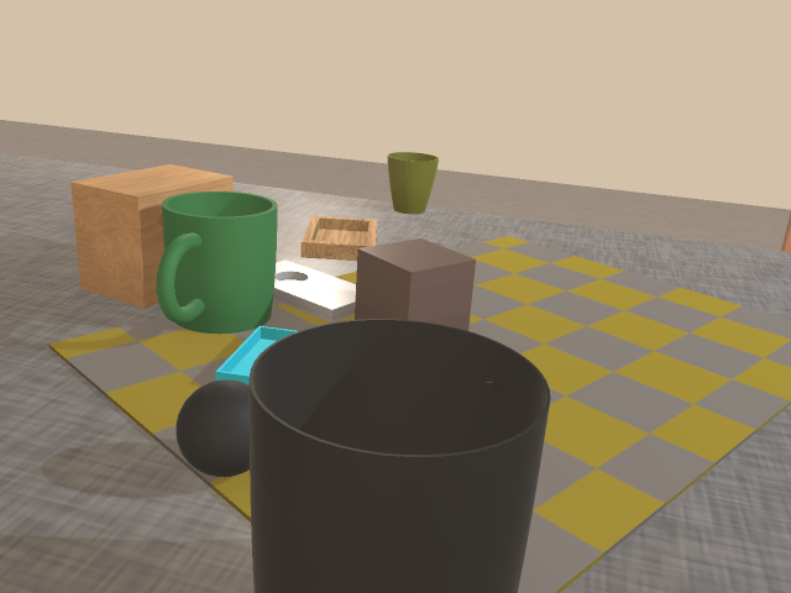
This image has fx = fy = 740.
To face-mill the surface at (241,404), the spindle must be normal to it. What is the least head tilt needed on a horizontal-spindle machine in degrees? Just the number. 54
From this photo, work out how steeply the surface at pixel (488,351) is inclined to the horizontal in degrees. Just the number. 90
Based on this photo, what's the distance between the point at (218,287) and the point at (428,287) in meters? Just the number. 0.132
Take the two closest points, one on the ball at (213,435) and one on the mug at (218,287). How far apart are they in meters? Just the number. 0.102
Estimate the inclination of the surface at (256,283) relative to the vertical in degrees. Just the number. 3
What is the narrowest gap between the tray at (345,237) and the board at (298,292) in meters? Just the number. 0.045
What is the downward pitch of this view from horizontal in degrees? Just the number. 20
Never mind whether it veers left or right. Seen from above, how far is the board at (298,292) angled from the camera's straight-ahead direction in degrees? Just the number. 52
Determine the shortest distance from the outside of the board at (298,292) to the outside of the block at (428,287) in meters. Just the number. 0.014
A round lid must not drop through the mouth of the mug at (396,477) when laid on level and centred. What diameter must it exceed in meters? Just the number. 0.087
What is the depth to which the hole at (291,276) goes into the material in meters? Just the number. 0.007
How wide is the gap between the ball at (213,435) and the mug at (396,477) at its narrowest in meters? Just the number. 0.051
